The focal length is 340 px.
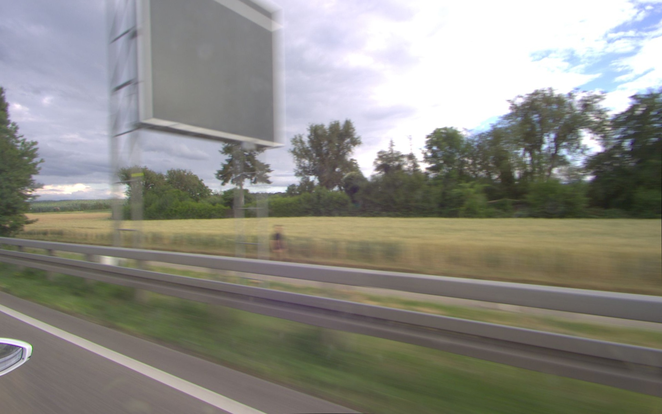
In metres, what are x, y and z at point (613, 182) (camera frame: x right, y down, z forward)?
(24.57, -2.57, 29.51)

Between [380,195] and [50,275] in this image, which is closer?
[50,275]

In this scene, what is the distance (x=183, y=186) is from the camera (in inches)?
2959

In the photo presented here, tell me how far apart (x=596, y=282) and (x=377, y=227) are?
12298 millimetres

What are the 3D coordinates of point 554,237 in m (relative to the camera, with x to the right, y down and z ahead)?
(9.62, 1.01, 14.62)

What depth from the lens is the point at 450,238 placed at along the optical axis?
1454 cm

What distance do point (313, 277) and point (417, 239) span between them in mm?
4644

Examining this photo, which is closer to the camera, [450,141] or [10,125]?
[10,125]

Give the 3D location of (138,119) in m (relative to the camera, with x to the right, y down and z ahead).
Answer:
(-4.02, -1.87, 7.03)

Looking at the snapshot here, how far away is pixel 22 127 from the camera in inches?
1107

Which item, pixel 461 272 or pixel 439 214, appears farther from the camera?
pixel 439 214

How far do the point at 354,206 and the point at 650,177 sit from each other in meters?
26.3

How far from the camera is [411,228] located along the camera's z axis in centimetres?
2013

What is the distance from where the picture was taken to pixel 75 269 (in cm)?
651

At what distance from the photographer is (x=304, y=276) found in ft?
42.6

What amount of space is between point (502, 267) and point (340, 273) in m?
5.84

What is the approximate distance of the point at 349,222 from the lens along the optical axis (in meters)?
27.3

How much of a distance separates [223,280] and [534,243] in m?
11.7

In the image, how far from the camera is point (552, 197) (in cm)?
2901

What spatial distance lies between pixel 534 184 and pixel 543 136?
7.80 metres

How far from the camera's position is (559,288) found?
32.6 ft

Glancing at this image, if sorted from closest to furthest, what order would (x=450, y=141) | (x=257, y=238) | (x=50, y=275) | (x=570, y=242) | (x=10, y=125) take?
(x=50, y=275), (x=570, y=242), (x=257, y=238), (x=10, y=125), (x=450, y=141)

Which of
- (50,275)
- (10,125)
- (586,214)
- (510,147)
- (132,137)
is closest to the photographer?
(132,137)
